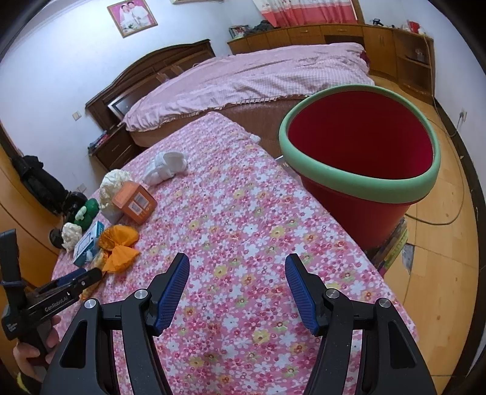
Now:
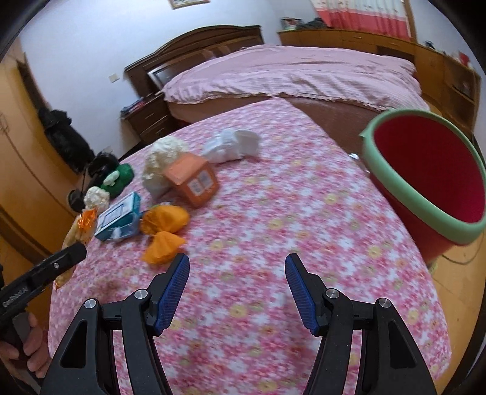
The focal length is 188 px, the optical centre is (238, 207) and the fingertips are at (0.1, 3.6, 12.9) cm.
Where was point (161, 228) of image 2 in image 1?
[117, 243]
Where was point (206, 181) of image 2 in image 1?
[142, 202]
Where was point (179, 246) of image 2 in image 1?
[134, 255]
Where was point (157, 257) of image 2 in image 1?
[117, 265]
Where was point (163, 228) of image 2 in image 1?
[119, 243]
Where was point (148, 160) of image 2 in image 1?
[100, 193]
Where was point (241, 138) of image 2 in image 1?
[170, 159]
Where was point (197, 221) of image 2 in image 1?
[141, 235]
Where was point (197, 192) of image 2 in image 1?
[138, 211]
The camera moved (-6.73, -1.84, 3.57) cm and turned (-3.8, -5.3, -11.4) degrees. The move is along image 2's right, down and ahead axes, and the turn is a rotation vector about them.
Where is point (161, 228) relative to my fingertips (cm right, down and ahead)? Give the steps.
In image 1: (117, 243)
Lens distortion: too large to triangulate
Estimated depth ≈ 19.1 cm
Right of the camera ≈ -8.5 cm
Down from the camera ≈ 2.2 cm
From the fingertips = (right, down, depth) − fingertips = (-8.5, 2.2, 19.1) − (0.1, 3.6, 12.9) = (-8.6, -1.4, 6.2) cm
Between the fingers? no
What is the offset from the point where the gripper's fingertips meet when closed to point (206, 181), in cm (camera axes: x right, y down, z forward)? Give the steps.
In image 1: (142, 202)
Lens distortion: too large to triangulate
Estimated depth ≈ 21.0 cm
Right of the camera ≈ -3.7 cm
Down from the camera ≈ -3.0 cm
From the fingertips = (right, down, depth) − fingertips = (-3.7, -3.0, 21.0) − (0.1, 3.6, 12.9) = (-3.8, -6.6, 8.1) cm
Between the fingers? no
